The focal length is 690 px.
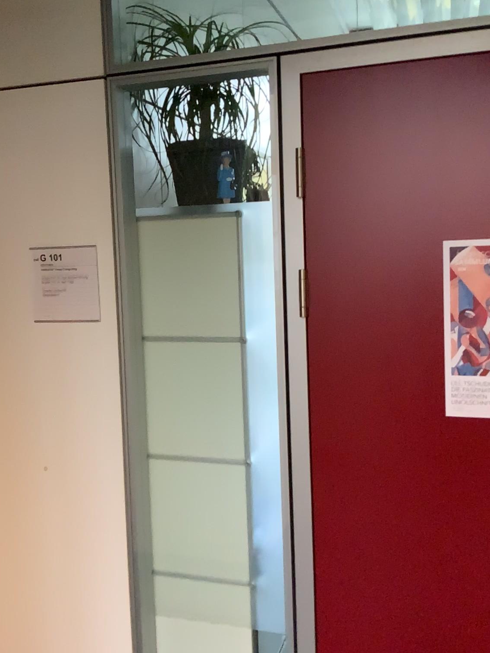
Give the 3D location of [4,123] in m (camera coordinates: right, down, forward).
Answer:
(-0.69, -0.58, 1.92)

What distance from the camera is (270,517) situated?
6.09 ft

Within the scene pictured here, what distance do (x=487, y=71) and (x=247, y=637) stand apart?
163 centimetres

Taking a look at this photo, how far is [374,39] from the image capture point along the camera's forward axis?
1.59 meters

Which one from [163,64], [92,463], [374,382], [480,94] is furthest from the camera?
[92,463]

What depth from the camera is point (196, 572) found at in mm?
2050

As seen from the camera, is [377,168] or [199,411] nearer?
[377,168]

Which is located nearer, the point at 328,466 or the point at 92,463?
the point at 328,466

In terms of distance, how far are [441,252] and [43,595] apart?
151 cm

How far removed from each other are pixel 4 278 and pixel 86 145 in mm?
462

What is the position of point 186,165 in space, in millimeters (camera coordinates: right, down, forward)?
(-177, -486, 2046)

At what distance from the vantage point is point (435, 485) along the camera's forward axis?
1.71 meters

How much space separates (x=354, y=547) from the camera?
1.79 m

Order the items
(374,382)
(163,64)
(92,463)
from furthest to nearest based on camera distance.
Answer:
(92,463)
(163,64)
(374,382)

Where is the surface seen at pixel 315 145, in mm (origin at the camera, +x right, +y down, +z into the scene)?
(175, -447, 1687)

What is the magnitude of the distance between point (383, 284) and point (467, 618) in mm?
835

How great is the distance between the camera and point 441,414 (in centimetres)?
168

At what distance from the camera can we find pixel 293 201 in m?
1.71

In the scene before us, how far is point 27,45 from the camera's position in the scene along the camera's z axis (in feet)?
6.12

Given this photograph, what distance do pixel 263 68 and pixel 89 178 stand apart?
56 cm

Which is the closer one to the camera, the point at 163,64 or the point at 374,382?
the point at 374,382

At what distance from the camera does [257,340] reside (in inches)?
72.5

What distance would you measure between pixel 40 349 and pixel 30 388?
0.12 meters
